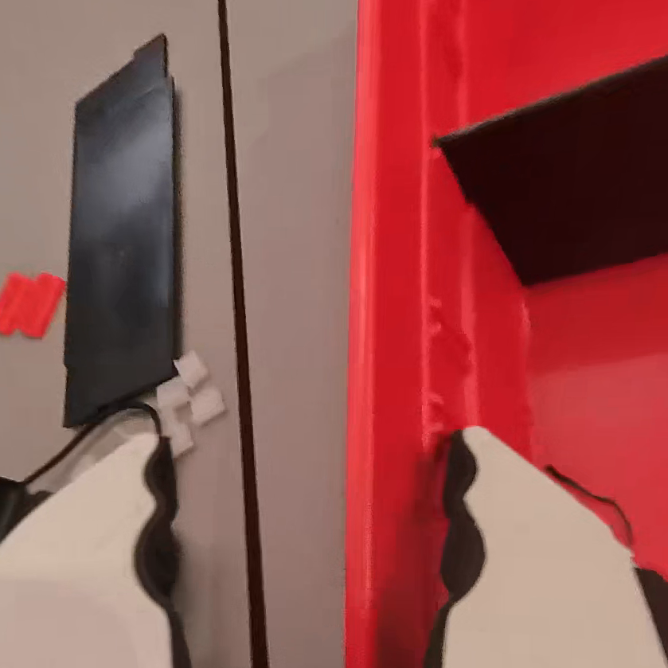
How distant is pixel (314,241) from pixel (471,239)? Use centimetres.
10.9cm

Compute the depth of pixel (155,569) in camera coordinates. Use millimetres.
92mm

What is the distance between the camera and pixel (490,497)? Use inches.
4.0in

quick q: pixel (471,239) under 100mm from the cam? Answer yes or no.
no

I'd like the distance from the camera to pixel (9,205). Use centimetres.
43.4cm

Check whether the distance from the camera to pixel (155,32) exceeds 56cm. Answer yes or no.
no

